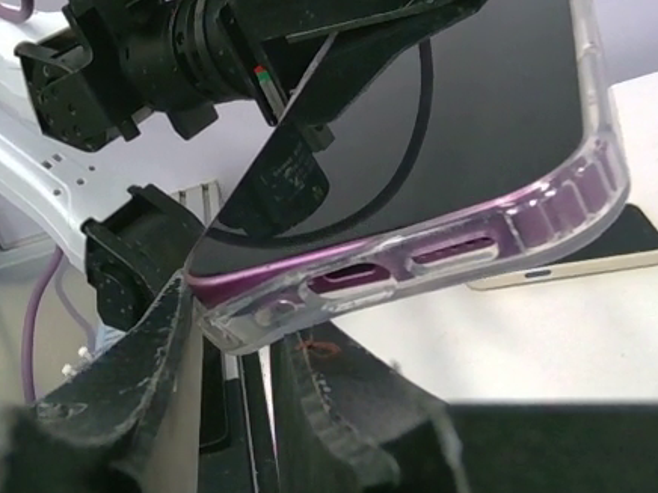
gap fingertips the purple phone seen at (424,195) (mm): 62
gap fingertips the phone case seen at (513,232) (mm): 76
